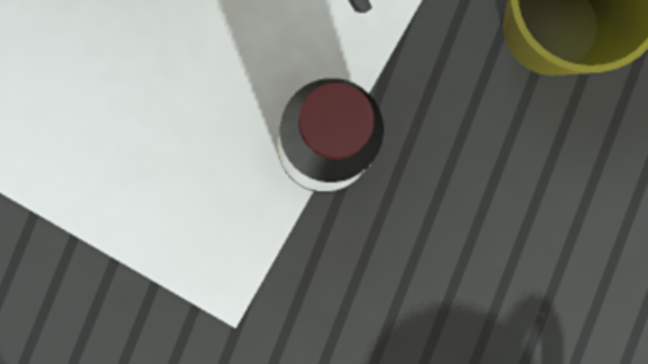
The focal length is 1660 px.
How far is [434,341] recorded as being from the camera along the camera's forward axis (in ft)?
2.644

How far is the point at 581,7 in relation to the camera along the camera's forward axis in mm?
814

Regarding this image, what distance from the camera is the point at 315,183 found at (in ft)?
2.433

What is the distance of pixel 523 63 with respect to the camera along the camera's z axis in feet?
2.643

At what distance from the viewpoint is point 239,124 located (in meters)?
0.806

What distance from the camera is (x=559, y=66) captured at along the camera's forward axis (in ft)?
2.376
